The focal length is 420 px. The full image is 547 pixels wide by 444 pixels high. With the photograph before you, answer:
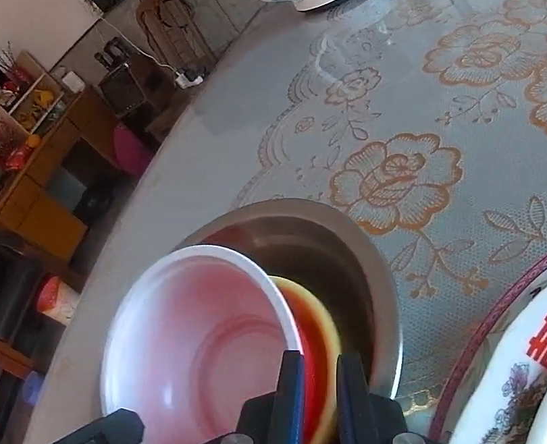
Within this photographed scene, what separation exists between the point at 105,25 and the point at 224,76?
2.193 metres

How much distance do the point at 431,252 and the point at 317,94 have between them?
230 mm

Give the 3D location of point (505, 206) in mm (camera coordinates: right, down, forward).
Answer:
(121, -10, 194)

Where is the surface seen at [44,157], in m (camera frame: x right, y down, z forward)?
(-1.522, -0.445, 2.439)

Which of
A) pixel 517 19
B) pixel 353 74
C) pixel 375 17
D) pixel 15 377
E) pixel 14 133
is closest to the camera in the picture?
pixel 517 19

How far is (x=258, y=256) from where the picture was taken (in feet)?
0.723

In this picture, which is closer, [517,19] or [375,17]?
[517,19]

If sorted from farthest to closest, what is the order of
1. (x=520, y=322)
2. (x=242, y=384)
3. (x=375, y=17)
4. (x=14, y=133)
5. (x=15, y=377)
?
(x=14, y=133)
(x=15, y=377)
(x=375, y=17)
(x=242, y=384)
(x=520, y=322)

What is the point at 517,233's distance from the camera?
180mm

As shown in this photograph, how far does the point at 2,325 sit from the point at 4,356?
0.587 feet

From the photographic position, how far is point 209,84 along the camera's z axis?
0.603 m

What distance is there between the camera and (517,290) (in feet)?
0.443

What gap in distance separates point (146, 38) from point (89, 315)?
228.9 centimetres

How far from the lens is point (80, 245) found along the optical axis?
2.610 metres

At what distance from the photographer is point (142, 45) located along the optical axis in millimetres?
2302

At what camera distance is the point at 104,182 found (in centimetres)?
295.0

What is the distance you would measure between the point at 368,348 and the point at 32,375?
8.147 feet

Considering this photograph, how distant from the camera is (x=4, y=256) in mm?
2258

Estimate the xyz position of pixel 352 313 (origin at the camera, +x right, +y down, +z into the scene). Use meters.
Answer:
(0.031, 0.036, 0.161)

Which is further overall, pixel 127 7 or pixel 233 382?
pixel 127 7

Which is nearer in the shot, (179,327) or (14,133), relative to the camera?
(179,327)

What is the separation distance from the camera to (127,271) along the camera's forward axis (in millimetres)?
385

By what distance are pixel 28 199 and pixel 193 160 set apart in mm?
2391
